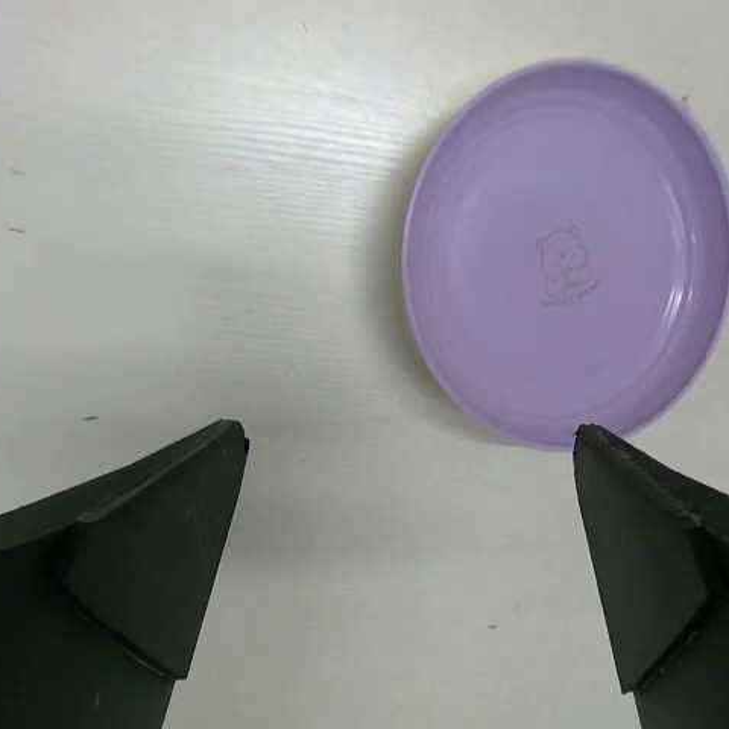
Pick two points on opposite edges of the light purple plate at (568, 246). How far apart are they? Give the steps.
Real span ≈ 19.8 cm
Opposite edges: (569, 61), (569, 445)
Apparent span = 445 - 61 = 384 px
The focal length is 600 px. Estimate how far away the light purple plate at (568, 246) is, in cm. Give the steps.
Depth = focal length * real span / apparent span = 600 * 19.8 / 384 = 30.9 cm
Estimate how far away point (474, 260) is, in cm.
31.6
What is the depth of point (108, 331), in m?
0.299
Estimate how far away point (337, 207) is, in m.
0.315
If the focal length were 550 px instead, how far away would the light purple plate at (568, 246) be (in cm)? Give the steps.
Depth = focal length * real span / apparent span = 550 * 19.8 / 384 = 28.4 cm
